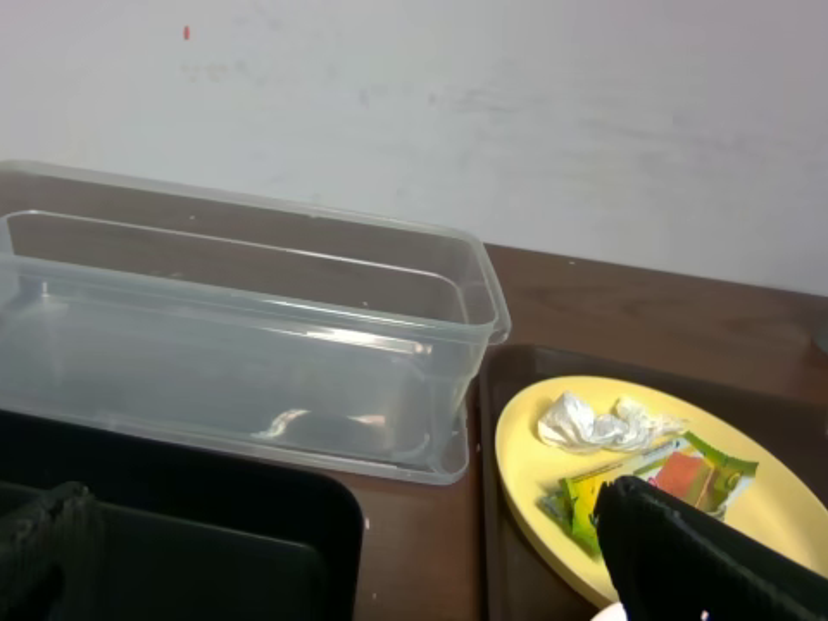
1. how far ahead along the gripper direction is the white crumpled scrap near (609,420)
approx. 21.0 cm
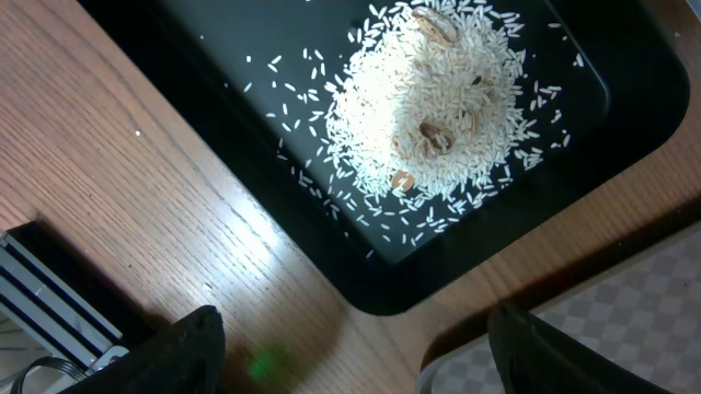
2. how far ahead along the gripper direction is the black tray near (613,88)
approx. 11.8 cm
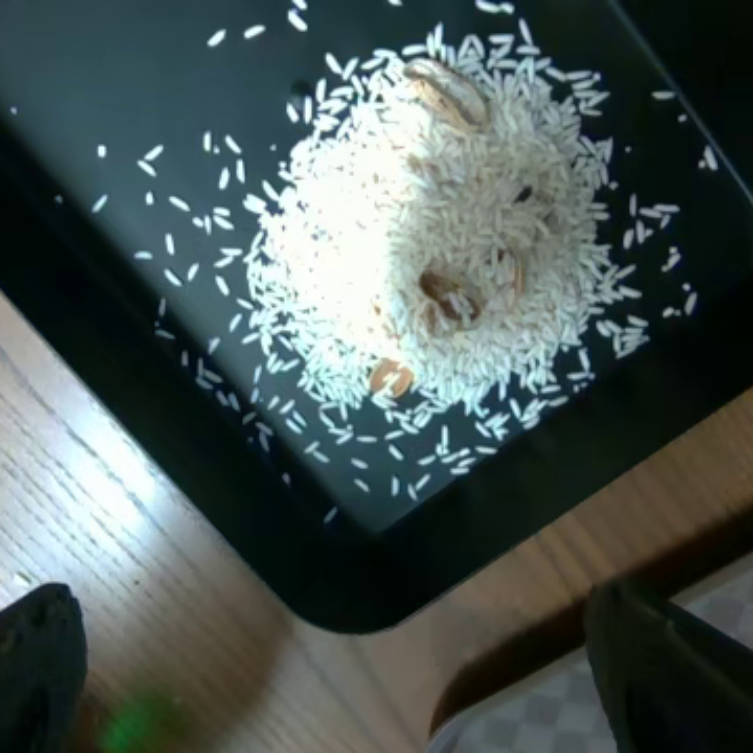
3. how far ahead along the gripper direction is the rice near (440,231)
approx. 12.2 cm
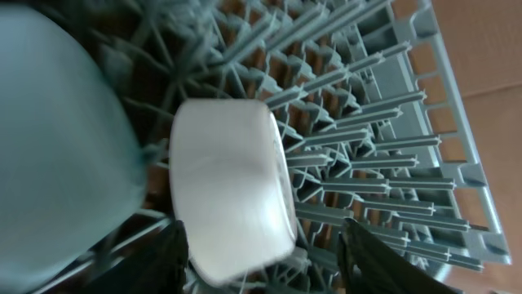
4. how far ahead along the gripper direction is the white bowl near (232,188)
approx. 3.7 cm
